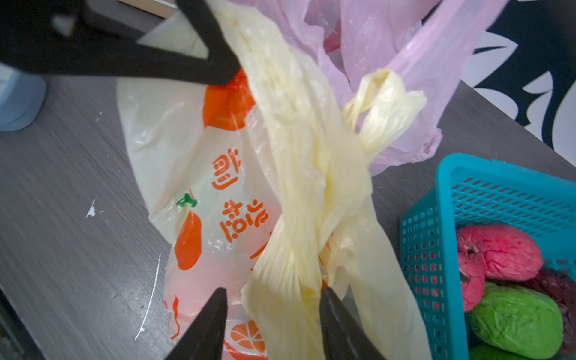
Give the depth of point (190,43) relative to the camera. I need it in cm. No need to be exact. about 9 cm
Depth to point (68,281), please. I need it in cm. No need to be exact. about 22 cm
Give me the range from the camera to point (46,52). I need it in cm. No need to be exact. about 6 cm
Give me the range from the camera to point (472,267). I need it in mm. about 206 mm
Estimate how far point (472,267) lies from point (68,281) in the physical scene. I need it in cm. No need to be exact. about 42 cm
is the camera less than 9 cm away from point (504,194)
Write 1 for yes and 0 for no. 0
